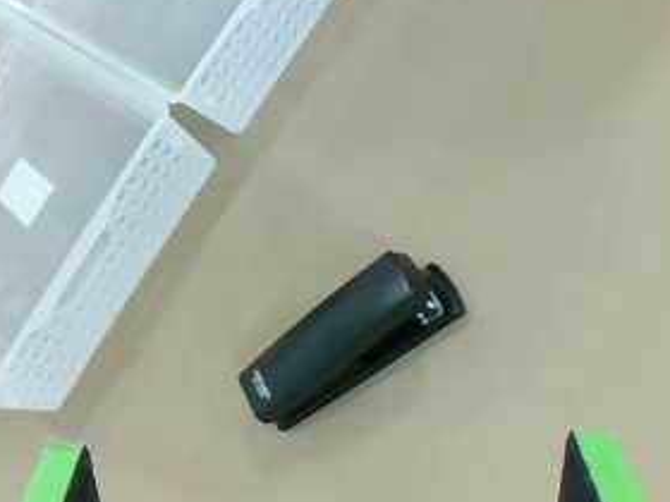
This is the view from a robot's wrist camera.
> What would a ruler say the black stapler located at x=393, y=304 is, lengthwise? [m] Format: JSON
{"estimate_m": 0.119}
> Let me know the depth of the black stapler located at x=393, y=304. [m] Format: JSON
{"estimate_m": 0.416}
